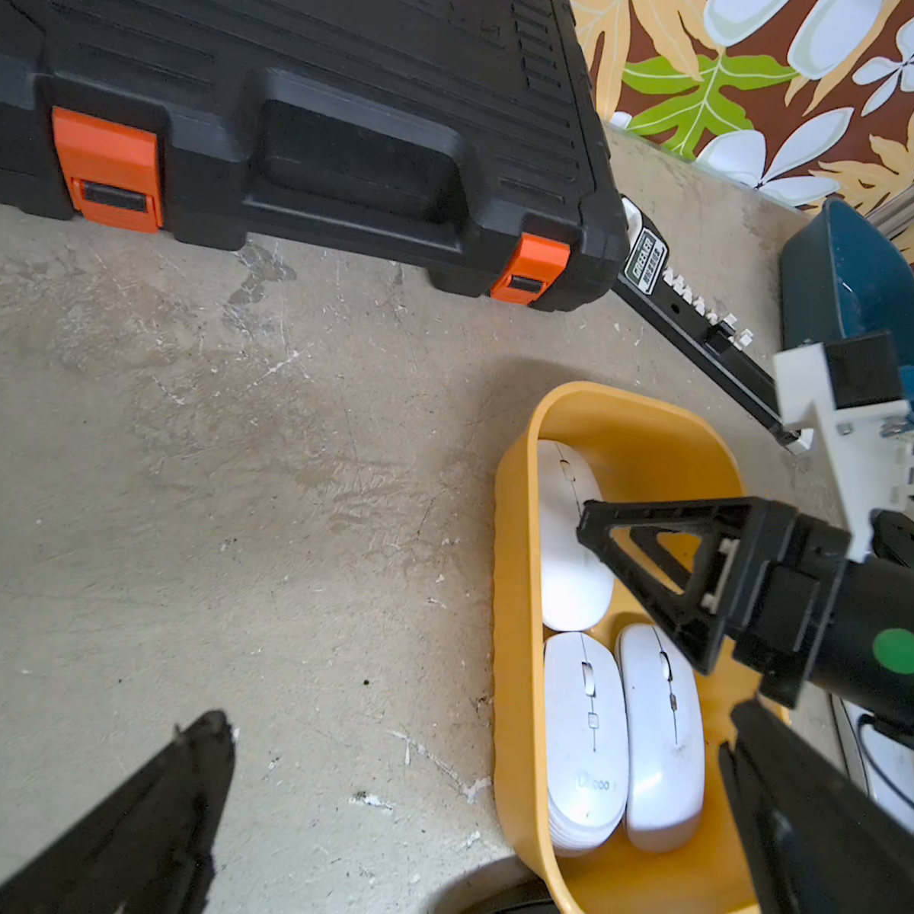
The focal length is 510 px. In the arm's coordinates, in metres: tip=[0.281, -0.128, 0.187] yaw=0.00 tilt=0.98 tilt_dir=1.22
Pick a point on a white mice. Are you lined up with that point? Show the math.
White mice: at (585, 721)
Going straight down, the gripper lands at: (318, 715)
Gap right in the picture ≈ 0.128 m
Gap up in the picture ≈ -0.004 m
Picture right, in the arm's axes = (cos(yaw), sin(yaw)) = (cos(0.00), sin(0.00)) = (1.000, 0.000)
Picture up, in the arm's axes = (-sin(yaw), cos(yaw)) = (0.000, 1.000)
Move = gap right * picture right + gap up * picture up = 0.128 * (1.000, 0.000) + (-0.004) * (0.000, 1.000) = (0.128, -0.004) m
Goal = tip + move = (0.281, -0.128) + (0.128, -0.004) = (0.409, -0.132) m
Length of the move = sqrt(0.128^2 + (-0.004)^2) = 0.128 m
Lined up (within 0.02 m)? 0.128 >= 0.02, so no
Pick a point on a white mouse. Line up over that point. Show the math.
White mouse: at (575, 576)
Going straight down, the gripper lands at: (318, 715)
Gap right in the picture ≈ 0.127 m
Gap up in the picture ≈ 0.066 m
Picture right, in the arm's axes = (cos(yaw), sin(yaw)) = (cos(0.00), sin(0.00)) = (1.000, 0.000)
Picture up, in the arm's axes = (-sin(yaw), cos(yaw)) = (0.000, 1.000)
Move = gap right * picture right + gap up * picture up = 0.127 * (1.000, 0.000) + 0.066 * (0.000, 1.000) = (0.127, 0.066) m
Goal = tip + move = (0.281, -0.128) + (0.127, 0.066) = (0.408, -0.062) m
Length of the move = sqrt(0.127^2 + 0.066^2) = 0.143 m
Lined up to begin with (within 0.02 m)? 0.143 >= 0.02, so no
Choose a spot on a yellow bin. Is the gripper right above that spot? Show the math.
Yellow bin: at (656, 455)
Going straight down, the gripper lands at: (318, 715)
Gap right in the picture ≈ 0.202 m
Gap up in the picture ≈ 0.150 m
Picture right, in the arm's axes = (cos(yaw), sin(yaw)) = (cos(0.00), sin(0.00)) = (1.000, 0.000)
Picture up, in the arm's axes = (-sin(yaw), cos(yaw)) = (0.000, 1.000)
Move = gap right * picture right + gap up * picture up = 0.202 * (1.000, 0.000) + 0.150 * (0.000, 1.000) = (0.202, 0.150) m
Goal = tip + move = (0.281, -0.128) + (0.202, 0.150) = (0.483, 0.022) m
Length of the move = sqrt(0.202^2 + 0.150^2) = 0.252 m
Lined up (within 0.02 m)? 0.252 >= 0.02, so no
